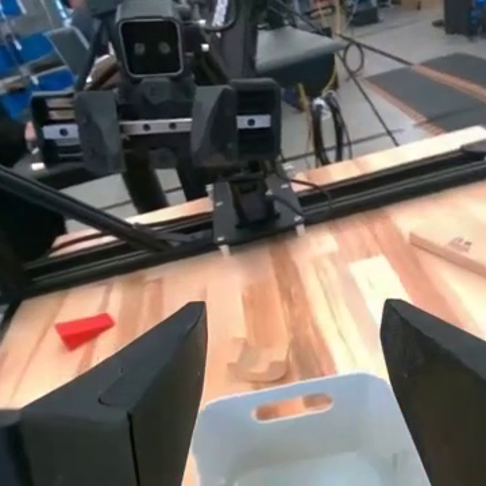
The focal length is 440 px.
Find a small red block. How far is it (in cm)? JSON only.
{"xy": [78, 331], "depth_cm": 51.2}
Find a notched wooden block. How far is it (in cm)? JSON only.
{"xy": [483, 255], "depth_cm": 45.7}
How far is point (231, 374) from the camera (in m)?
0.421
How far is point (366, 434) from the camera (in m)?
0.309
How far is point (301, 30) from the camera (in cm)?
114.3
